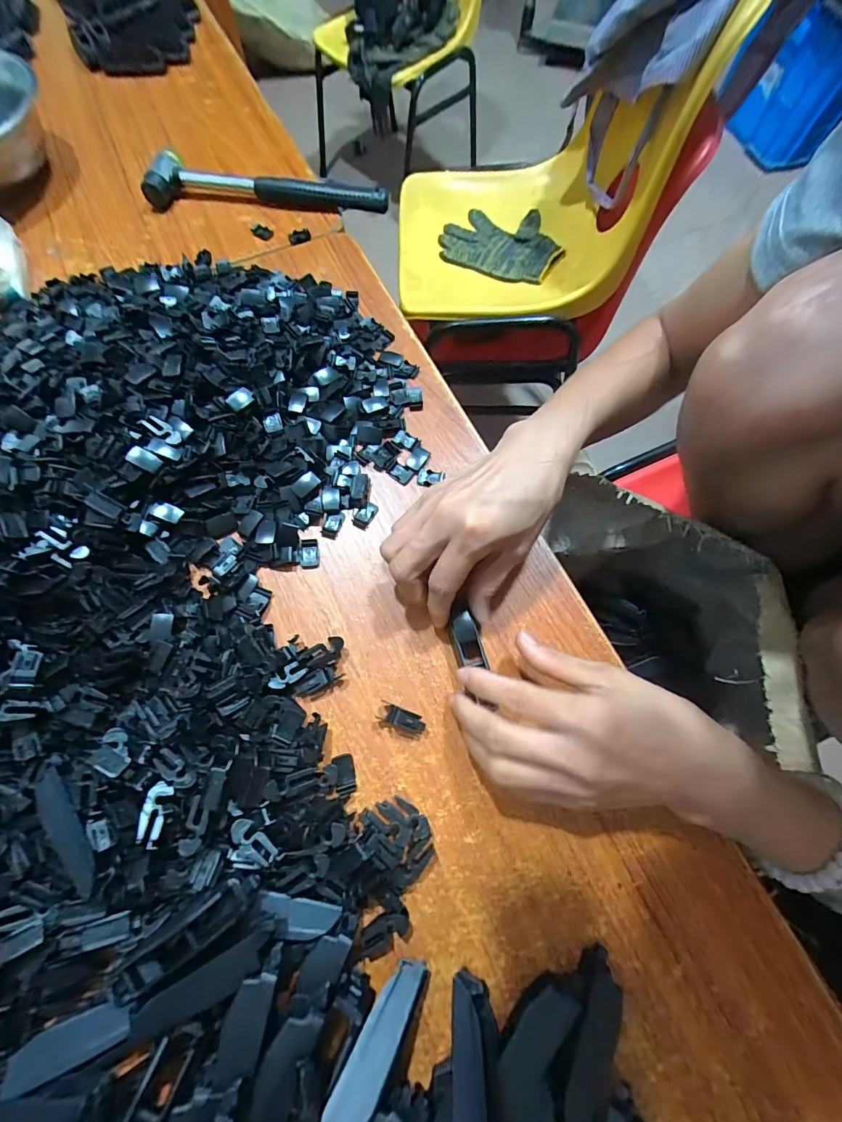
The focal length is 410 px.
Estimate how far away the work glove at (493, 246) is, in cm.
68.7
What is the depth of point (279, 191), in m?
0.390
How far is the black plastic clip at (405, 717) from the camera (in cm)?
25.4
